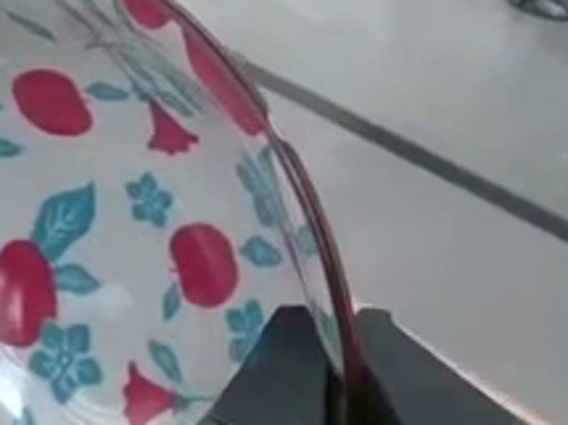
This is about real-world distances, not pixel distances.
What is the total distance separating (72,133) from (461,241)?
1951 mm

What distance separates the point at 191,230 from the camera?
0.137m

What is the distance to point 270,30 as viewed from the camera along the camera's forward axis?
2.692m

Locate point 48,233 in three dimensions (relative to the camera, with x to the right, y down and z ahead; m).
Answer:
(-0.041, 0.004, 0.148)

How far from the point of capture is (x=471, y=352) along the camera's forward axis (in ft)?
5.855

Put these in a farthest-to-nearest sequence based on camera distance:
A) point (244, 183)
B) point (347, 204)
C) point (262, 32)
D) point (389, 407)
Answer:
point (262, 32) → point (347, 204) → point (244, 183) → point (389, 407)

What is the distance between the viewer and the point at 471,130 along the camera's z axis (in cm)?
239.9

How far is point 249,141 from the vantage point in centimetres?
11.0

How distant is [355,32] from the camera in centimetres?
273.8

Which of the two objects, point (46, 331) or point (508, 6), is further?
point (508, 6)

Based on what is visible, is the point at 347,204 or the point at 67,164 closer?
the point at 67,164

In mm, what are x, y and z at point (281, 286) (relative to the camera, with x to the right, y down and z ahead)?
(-1, 11, 125)

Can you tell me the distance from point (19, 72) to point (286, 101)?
2.284 meters

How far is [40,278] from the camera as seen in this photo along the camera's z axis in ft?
0.494

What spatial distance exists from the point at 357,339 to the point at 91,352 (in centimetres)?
6.9

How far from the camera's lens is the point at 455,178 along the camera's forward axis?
2225 mm

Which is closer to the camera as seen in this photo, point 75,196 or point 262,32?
point 75,196

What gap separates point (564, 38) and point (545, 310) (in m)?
1.284

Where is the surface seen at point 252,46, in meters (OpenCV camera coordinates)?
(-0.099, -0.509, 2.607)

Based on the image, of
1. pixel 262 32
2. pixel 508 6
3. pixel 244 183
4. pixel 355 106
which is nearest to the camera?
pixel 244 183

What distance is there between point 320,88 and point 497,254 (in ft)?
2.468

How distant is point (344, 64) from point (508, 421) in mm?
2549

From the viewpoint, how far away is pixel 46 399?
0.150 meters
